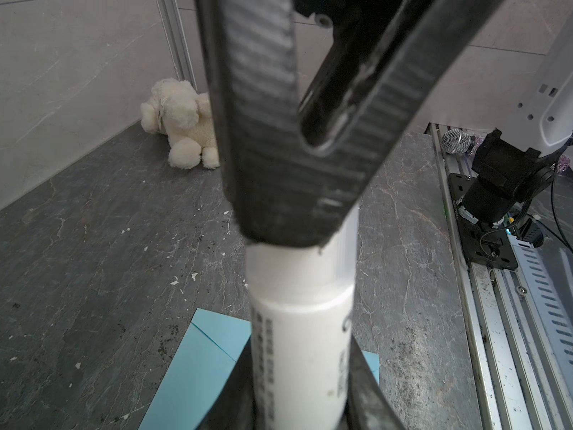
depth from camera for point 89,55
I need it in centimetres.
50.5 centimeters
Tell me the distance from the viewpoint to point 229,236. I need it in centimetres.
38.0 centimeters
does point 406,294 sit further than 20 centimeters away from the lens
yes
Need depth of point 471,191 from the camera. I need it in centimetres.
37.1 centimeters
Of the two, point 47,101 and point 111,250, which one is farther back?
point 47,101
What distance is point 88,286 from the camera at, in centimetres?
32.9 centimeters
